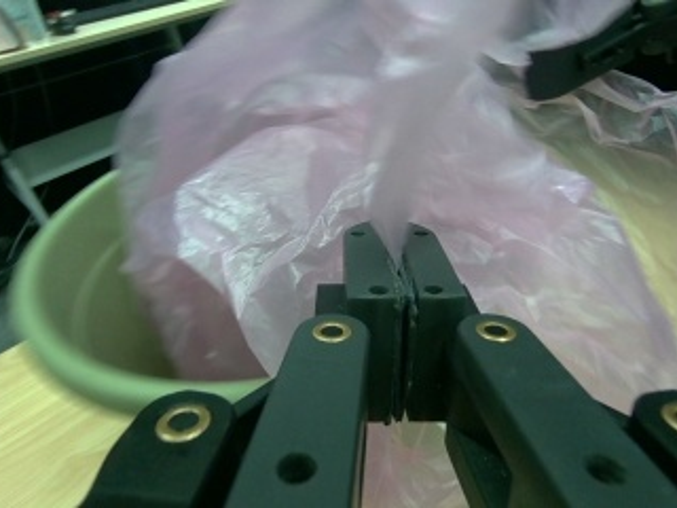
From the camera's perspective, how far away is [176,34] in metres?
1.837

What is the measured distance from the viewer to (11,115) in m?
1.721

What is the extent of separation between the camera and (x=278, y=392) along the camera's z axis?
0.200ft

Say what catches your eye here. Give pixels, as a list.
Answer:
- bag [324,212]

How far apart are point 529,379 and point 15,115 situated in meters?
2.138

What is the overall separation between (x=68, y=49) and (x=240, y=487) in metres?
1.611

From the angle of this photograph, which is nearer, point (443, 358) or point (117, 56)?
point (443, 358)

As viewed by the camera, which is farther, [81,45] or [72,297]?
[81,45]

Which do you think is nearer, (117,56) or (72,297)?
(72,297)

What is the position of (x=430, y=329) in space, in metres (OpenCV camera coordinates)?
(0.017, 0.014, 0.083)

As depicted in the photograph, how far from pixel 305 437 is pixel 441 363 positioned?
0.126 ft

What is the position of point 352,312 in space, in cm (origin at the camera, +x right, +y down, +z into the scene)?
(0.3, 1.0, 8.3)

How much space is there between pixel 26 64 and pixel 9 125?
0.596 m

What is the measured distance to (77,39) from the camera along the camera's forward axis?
4.392 ft

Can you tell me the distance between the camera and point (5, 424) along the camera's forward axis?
0.376 metres

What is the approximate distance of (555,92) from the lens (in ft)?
0.593

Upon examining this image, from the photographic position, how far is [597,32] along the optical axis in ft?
0.551

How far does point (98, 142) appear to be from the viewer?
1.860 meters
